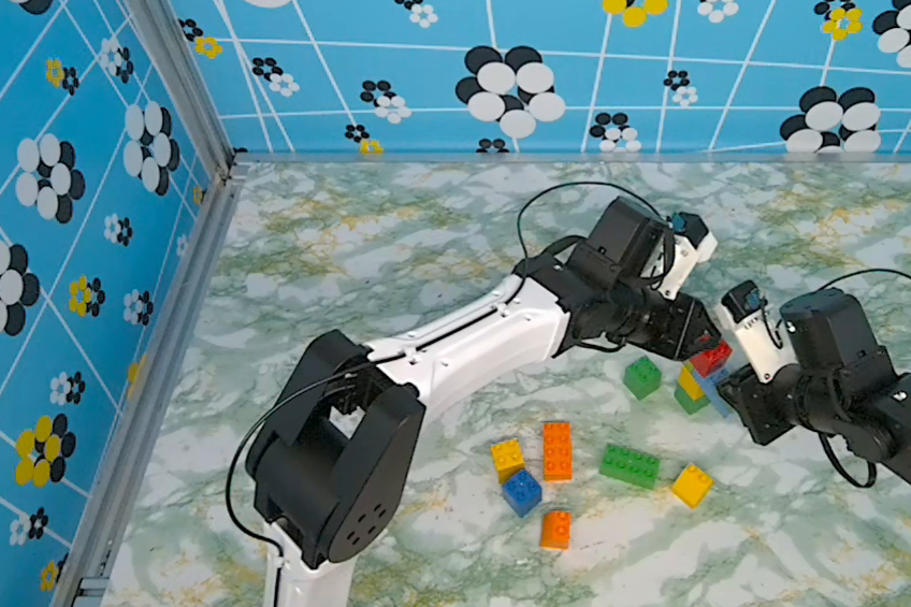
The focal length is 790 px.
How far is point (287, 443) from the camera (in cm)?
52.0
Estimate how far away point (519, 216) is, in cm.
115.9
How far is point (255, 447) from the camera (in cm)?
53.0
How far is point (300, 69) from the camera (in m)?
1.15
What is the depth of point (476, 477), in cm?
91.1
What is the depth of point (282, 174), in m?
1.22
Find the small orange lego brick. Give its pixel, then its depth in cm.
(557, 528), 84.9 cm
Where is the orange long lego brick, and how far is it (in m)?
(558, 441), 0.923 m
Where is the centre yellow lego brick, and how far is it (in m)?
(691, 487), 0.885 m
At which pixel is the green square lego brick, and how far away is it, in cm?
(642, 377), 95.4 cm
